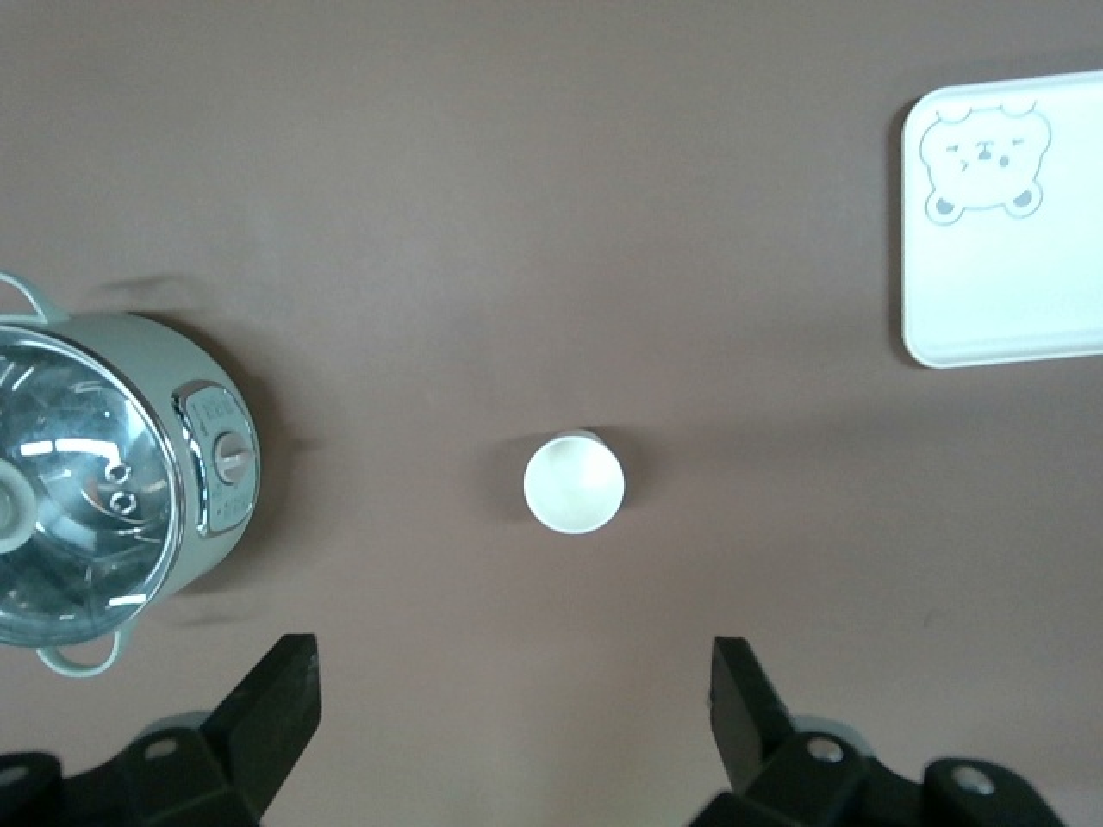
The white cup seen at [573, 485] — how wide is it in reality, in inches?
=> About 2.9 inches across.
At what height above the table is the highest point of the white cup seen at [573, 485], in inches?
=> It reaches 3.5 inches.
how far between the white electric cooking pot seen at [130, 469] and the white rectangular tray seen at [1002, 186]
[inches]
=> Roughly 29.0 inches.
